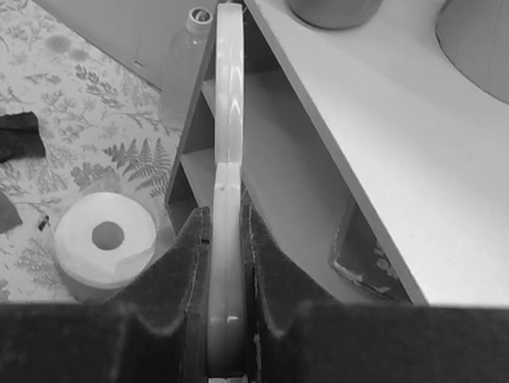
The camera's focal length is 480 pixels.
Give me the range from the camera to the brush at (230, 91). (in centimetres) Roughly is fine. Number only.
16
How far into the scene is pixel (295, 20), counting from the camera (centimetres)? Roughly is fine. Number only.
33
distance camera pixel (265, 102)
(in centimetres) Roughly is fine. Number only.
46
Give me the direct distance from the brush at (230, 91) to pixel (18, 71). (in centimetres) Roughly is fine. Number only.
69
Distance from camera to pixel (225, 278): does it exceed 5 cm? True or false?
True.
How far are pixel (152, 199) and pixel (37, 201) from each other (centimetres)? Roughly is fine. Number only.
15
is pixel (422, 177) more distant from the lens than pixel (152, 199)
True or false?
False.
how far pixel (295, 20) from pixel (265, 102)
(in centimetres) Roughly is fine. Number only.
14
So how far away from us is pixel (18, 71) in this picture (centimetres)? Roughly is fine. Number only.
72
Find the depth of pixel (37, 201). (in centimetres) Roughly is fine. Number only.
64
